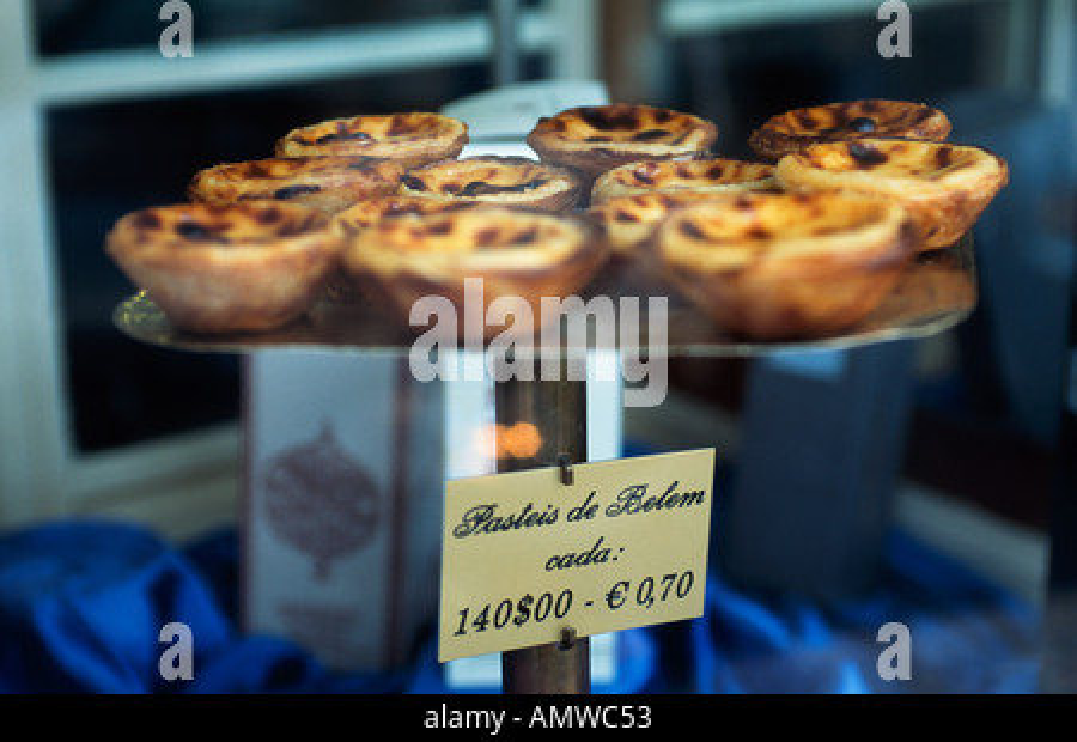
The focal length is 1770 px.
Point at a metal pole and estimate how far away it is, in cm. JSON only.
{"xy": [551, 453], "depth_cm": 56.8}
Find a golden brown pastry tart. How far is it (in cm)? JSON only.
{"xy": [479, 257], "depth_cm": 50.1}
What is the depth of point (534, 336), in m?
0.503
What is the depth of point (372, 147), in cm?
58.5
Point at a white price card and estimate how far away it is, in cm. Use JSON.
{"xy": [573, 551], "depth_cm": 55.7}
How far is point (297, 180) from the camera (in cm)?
56.1
